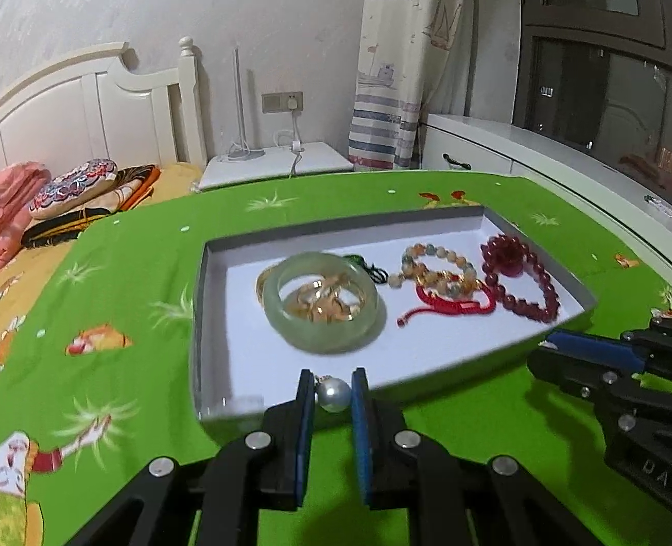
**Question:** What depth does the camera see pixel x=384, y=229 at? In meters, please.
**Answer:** ~0.303 m

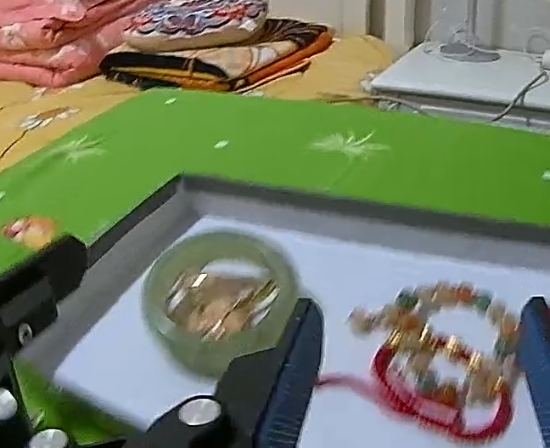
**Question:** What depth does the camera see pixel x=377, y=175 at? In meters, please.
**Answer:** ~0.387 m

